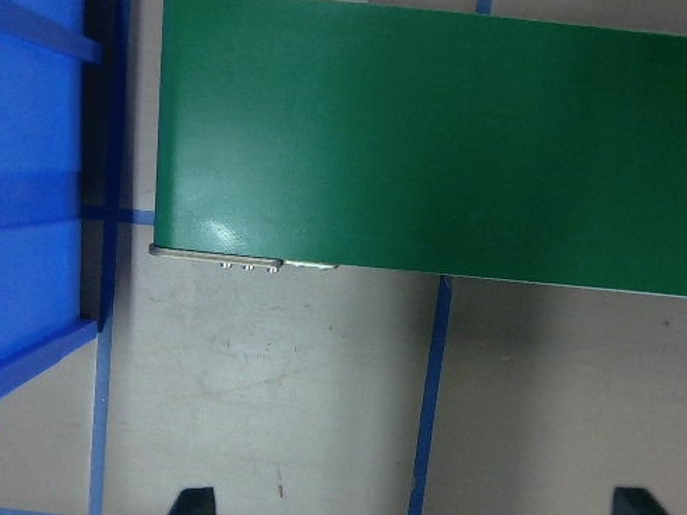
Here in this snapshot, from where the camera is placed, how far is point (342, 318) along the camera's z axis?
18.28 inches

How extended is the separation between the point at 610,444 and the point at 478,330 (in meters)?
0.132

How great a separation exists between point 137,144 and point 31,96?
0.285 feet

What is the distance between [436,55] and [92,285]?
0.939ft

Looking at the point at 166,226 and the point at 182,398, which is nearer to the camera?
the point at 166,226

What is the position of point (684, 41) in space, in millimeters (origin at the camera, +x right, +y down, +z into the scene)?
(195, -124, 365)

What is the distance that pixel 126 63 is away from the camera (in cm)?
44.7

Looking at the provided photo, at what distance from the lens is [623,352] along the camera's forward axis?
0.458 m

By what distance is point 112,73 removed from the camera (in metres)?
0.449

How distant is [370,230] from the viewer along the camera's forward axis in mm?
386

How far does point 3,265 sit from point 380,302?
0.775ft

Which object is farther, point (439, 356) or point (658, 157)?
point (439, 356)

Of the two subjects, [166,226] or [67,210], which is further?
[67,210]

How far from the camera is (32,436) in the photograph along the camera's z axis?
48.8 centimetres

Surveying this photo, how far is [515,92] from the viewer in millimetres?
373

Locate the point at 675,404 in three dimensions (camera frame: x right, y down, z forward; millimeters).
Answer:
(242, 107, 461)

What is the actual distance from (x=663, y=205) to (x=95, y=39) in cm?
38.1

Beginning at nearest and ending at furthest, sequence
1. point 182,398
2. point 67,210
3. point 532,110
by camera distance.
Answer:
point 532,110 → point 67,210 → point 182,398

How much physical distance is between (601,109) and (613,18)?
9.7 centimetres

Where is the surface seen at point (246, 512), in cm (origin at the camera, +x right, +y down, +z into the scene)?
(-7.3, 19.3, 48.9)

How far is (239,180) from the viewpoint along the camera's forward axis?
38.7 cm

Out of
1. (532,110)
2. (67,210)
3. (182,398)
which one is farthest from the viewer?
(182,398)

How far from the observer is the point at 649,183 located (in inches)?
14.79
